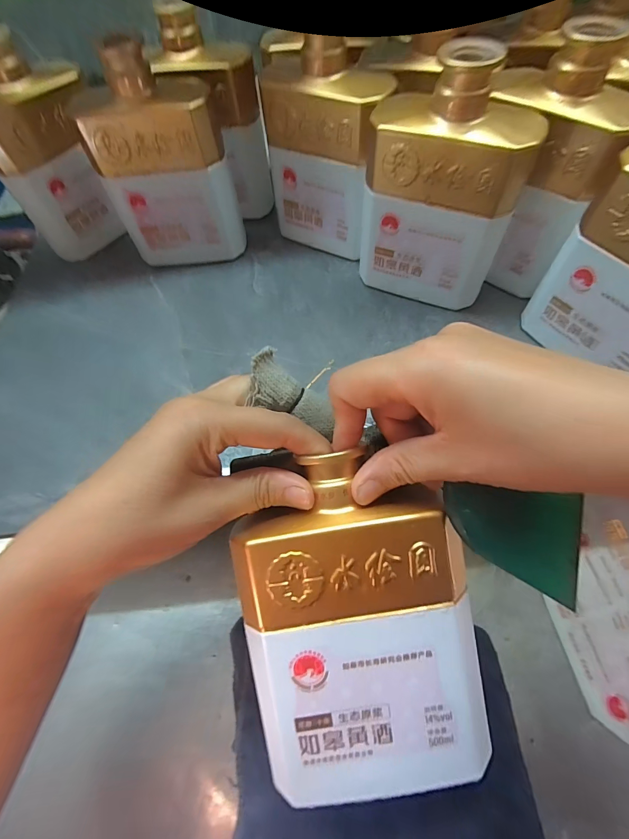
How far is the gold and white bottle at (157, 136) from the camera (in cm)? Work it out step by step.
Endpoints: (119, 33), (186, 265)
True size ≈ 22.0 cm
Size in pixels = sqrt((186 - 119)^2 + (265 - 33)^2) = 241 px
Focal length ≈ 360 px
Depth = focal length * true size / size in pixels = 360 * 22.0 / 241 = 32.9 cm
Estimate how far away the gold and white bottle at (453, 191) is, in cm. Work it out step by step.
Endpoints: (495, 39), (388, 291)
True size ≈ 21.3 cm
Size in pixels = sqrt((495 - 388)^2 + (291 - 39)^2) = 274 px
Depth = focal length * true size / size in pixels = 360 * 21.3 / 274 = 28.0 cm
